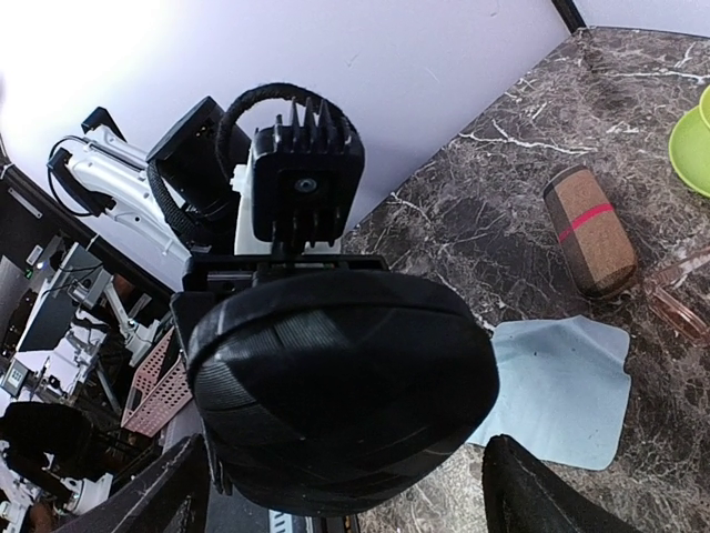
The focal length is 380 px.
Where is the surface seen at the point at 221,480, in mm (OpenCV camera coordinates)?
(-41, 71, 110)

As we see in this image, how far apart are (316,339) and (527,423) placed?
275 millimetres

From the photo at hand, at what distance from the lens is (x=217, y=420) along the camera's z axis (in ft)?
0.21

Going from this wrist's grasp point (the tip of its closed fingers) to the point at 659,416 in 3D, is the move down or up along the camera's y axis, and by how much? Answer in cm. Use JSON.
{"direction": "down", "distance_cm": 4.9}

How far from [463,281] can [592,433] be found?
8.91 inches

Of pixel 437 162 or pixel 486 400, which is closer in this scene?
pixel 486 400

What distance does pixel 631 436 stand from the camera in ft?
0.62

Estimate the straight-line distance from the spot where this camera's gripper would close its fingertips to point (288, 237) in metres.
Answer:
0.09

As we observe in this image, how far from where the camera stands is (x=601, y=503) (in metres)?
0.18

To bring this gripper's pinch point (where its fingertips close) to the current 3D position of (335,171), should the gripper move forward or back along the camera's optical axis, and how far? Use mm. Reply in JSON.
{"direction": "forward", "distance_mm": 25}

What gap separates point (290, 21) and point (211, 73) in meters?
0.16

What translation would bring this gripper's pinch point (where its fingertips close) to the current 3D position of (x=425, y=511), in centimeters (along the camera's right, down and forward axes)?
(6.7, 15.1, 17.5)

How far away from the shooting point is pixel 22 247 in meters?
0.69

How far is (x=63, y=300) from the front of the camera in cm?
79.6

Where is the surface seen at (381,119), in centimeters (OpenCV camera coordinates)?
(6.5, -26.5, 64.6)

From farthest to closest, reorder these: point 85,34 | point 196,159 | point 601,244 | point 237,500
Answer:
point 85,34 → point 237,500 → point 601,244 → point 196,159

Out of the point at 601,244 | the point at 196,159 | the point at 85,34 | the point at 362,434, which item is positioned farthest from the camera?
the point at 85,34

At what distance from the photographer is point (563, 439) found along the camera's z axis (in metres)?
0.23

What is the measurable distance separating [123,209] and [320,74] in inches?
15.48

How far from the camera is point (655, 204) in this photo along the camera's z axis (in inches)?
10.60

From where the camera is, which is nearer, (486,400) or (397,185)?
(486,400)

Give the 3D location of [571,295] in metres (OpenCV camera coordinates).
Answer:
(0.201, 0.025, 0.296)

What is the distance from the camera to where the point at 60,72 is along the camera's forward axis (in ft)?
1.65

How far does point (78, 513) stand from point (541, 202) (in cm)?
115.1

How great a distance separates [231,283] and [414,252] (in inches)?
14.57

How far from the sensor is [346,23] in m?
0.56
